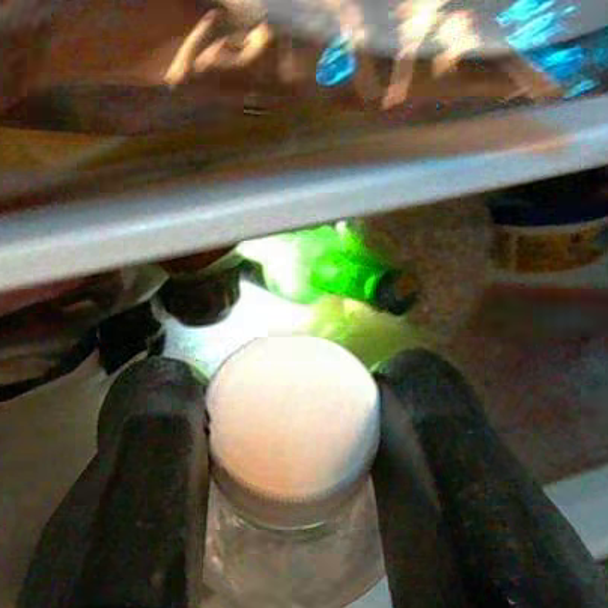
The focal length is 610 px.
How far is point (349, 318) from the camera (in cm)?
44.8
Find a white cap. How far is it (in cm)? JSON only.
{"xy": [292, 402], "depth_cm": 9.0}
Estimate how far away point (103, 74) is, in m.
0.09
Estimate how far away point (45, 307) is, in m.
0.39
